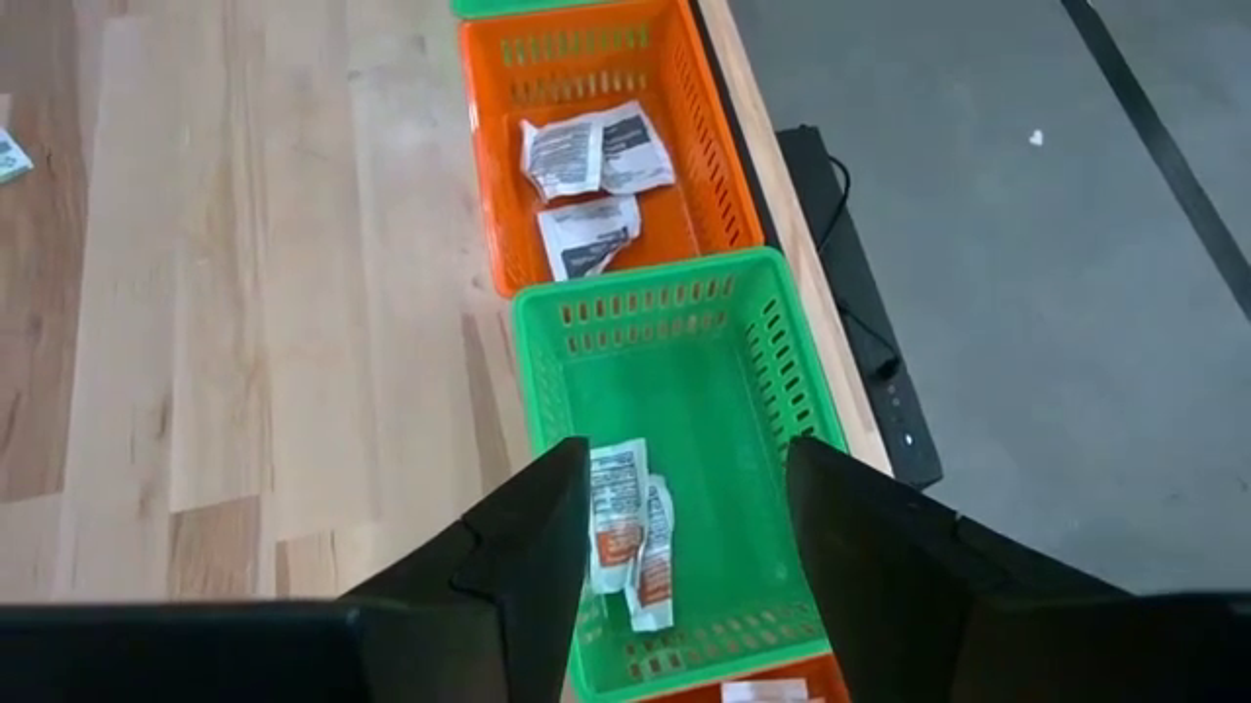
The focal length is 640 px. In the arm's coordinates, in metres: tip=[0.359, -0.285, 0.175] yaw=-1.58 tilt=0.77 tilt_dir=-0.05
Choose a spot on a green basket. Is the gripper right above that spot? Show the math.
Green basket: at (667, 352)
Going straight down, the gripper lands at: (646, 557)
Gap right in the image ≈ 0.010 m
Gap up in the image ≈ 0.094 m
Image right, in the arm's axes = (cos(yaw), sin(yaw)) = (cos(-1.58), sin(-1.58)) = (-0.009, -1.000)
Image up, in the arm's axes = (-sin(yaw), cos(yaw)) = (1.000, -0.009)
Move = gap right × image right + gap up × image up = 0.010 × (-0.009, -1.000) + 0.094 × (1.000, -0.009) = (0.094, -0.011) m
Goal = tip + move = (0.359, -0.285) + (0.094, -0.011) = (0.453, -0.296) m
Length of the move = √(0.094² + (-0.011)²) = 0.095 m
Lined up (within 0.02 m)? 0.095 ≥ 0.02, so no
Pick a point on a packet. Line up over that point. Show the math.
Packet: at (618, 461)
Going straight down, the gripper lands at: (646, 557)
Gap right in the image ≈ -0.012 m
Gap up in the image ≈ 0.040 m
Image right, in the arm's axes = (cos(yaw), sin(yaw)) = (cos(-1.58), sin(-1.58)) = (-0.009, -1.000)
Image up, in the arm's axes = (-sin(yaw), cos(yaw)) = (1.000, -0.009)
Move = gap right × image right + gap up × image up = -0.012 × (-0.009, -1.000) + 0.040 × (1.000, -0.009) = (0.040, 0.012) m
Goal = tip + move = (0.359, -0.285) + (0.040, 0.012) = (0.399, -0.273) m
Length of the move = √(0.040² + 0.012²) = 0.042 m
Already lined up (within 0.02 m)? 0.042 ≥ 0.02, so no
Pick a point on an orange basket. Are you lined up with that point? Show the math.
Orange basket: at (571, 61)
Going straight down, the gripper lands at: (646, 557)
Gap right in the image ≈ -0.040 m
Gap up in the image ≈ 0.244 m
Image right, in the arm's axes = (cos(yaw), sin(yaw)) = (cos(-1.58), sin(-1.58)) = (-0.009, -1.000)
Image up, in the arm's axes = (-sin(yaw), cos(yaw)) = (1.000, -0.009)
Move = gap right × image right + gap up × image up = -0.040 × (-0.009, -1.000) + 0.244 × (1.000, -0.009) = (0.244, 0.038) m
Goal = tip + move = (0.359, -0.285) + (0.244, 0.038) = (0.603, -0.247) m
Length of the move = √(0.244² + 0.038²) = 0.247 m
Lined up (within 0.02 m)? 0.247 ≥ 0.02, so no
